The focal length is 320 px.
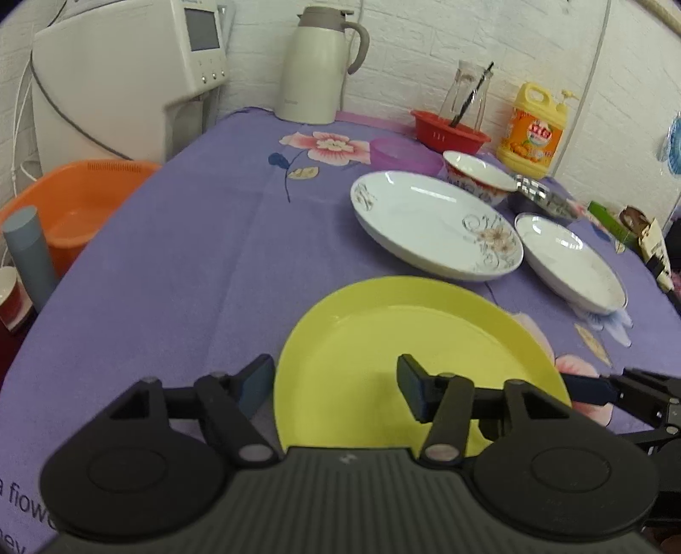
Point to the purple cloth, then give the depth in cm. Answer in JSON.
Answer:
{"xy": [178, 272], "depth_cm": 20.7}

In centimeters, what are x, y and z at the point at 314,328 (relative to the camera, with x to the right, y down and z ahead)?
(-2.0, 2.4, 17.0)

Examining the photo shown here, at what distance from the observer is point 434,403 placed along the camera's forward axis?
10.8 cm

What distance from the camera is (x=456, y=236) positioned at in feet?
1.06

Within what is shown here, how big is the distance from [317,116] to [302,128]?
70 millimetres

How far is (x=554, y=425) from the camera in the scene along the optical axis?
6.2cm

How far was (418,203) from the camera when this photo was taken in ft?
1.13

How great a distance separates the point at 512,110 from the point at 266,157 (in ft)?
2.04

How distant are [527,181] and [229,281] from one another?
477 millimetres

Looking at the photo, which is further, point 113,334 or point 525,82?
point 525,82

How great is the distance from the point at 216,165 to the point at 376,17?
0.54 m

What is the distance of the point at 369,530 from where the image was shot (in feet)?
0.13

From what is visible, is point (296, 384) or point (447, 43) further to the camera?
point (447, 43)

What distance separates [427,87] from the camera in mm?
652

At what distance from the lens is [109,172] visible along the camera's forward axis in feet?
1.56

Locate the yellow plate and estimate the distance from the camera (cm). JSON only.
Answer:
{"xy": [361, 355], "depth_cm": 17.2}

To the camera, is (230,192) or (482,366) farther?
(230,192)

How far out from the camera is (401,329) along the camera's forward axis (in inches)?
7.64

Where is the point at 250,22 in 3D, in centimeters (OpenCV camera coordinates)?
(-23.3, -59.7, 51.6)
